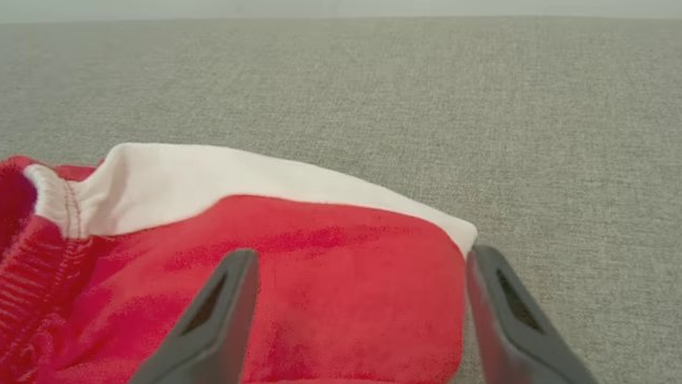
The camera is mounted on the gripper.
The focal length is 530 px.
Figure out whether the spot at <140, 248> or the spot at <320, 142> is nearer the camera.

The spot at <140, 248>

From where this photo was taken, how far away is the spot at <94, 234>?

Around 0.170 m

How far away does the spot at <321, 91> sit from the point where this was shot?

Around 0.276 m

